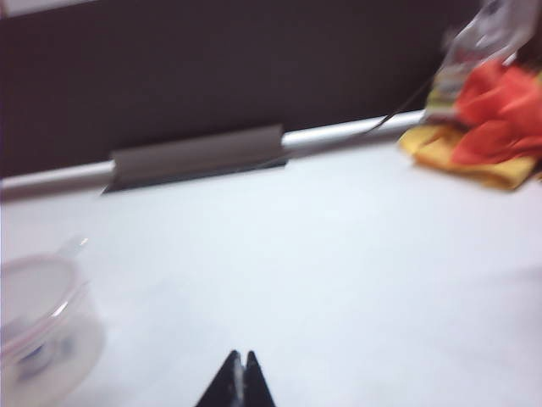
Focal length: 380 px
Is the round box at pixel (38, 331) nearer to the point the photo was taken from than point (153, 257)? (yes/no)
Yes.
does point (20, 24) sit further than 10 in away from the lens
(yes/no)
Yes.
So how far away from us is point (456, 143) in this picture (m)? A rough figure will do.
0.61 m.
